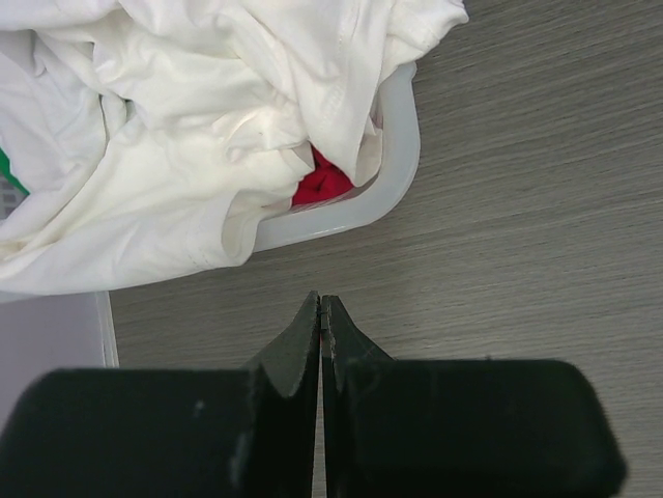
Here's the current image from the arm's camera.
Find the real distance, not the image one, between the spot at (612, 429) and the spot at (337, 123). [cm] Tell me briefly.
Looks like 24.6 cm.
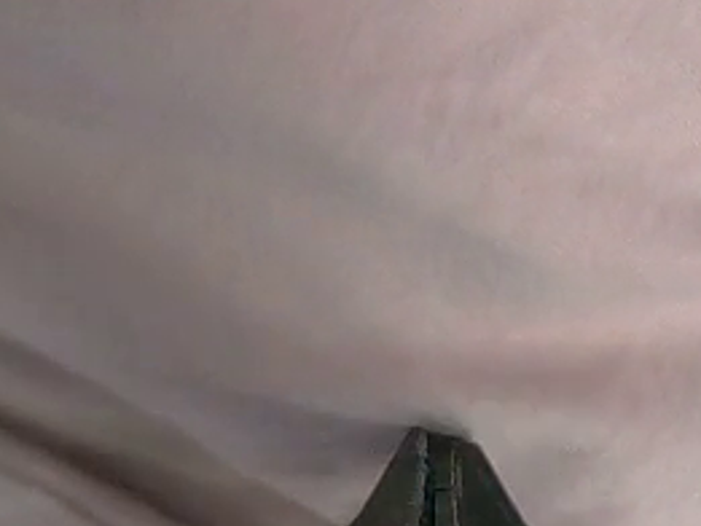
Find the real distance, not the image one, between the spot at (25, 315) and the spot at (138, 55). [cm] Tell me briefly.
Looks like 3.8 cm.
